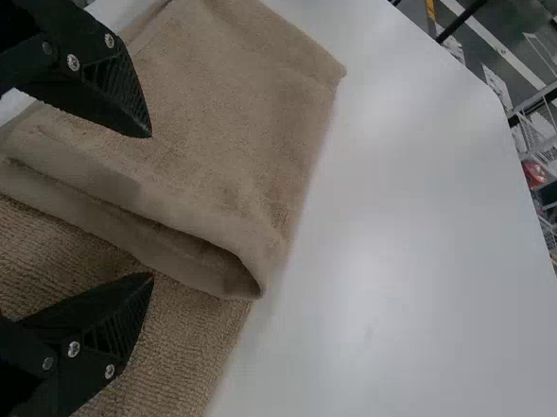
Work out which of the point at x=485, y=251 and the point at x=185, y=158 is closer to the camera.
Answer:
the point at x=185, y=158
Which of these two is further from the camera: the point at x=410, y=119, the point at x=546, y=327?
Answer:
the point at x=410, y=119
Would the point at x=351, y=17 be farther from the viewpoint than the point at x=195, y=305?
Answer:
yes
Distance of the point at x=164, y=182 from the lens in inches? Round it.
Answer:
about 9 in
